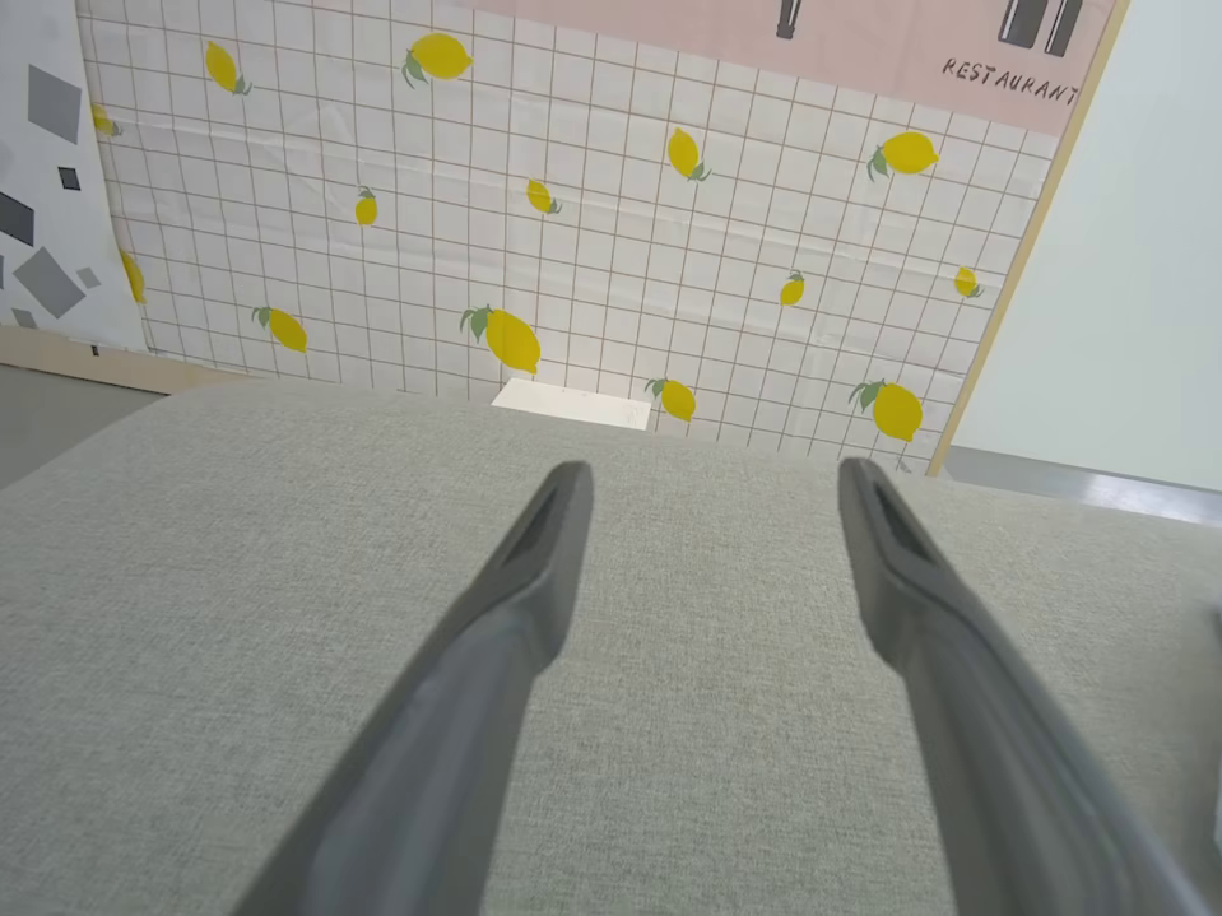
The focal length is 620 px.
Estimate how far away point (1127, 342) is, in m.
1.071
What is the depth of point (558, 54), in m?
0.747
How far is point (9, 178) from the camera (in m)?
0.827
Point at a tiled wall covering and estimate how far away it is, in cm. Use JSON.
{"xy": [644, 271], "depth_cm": 87.2}
